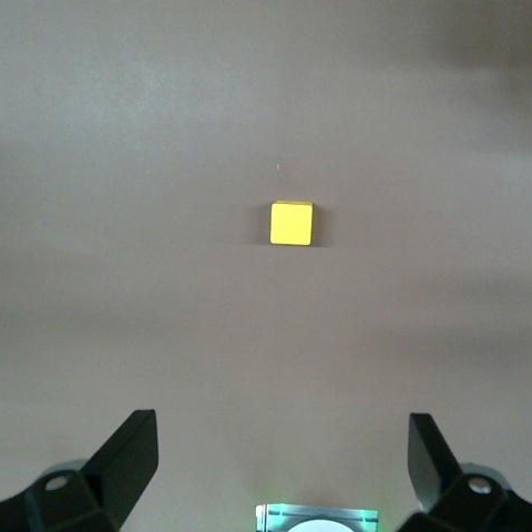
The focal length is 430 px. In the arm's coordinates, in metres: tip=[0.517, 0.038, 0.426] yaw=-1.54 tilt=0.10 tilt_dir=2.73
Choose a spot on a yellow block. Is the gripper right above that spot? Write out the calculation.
Yellow block: at (292, 216)
Spot straight below the gripper: (317, 247)
Offset right in the picture ≈ -0.030 m
Offset up in the picture ≈ 0.047 m
Picture right, in the arm's axes = (cos(yaw), sin(yaw)) = (cos(-1.54), sin(-1.54)) = (0.031, -1.000)
Picture up, in the arm's axes = (-sin(yaw), cos(yaw)) = (1.000, 0.031)
Move = offset right × picture right + offset up × picture up = -0.030 × (0.031, -1.000) + 0.047 × (1.000, 0.031) = (0.046, 0.031) m
New position = tip + move = (0.517, 0.038) + (0.046, 0.031) = (0.563, 0.069) m
Distance to move = √(0.046² + 0.031²) = 0.055 m
Lined up (within 0.02 m)? 0.055 ≥ 0.02, so no
